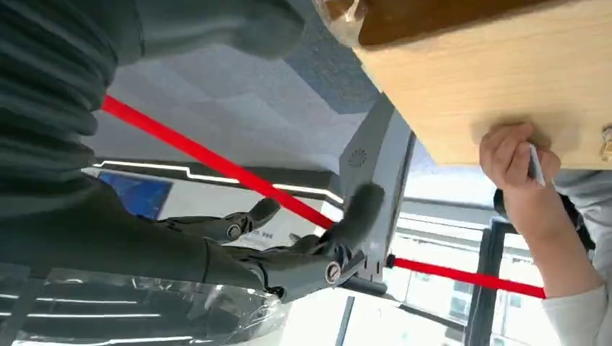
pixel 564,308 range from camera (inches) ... 24
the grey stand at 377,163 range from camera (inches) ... 50
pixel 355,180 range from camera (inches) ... 51
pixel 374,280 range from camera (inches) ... 47
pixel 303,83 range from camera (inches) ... 75
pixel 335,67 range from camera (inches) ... 65
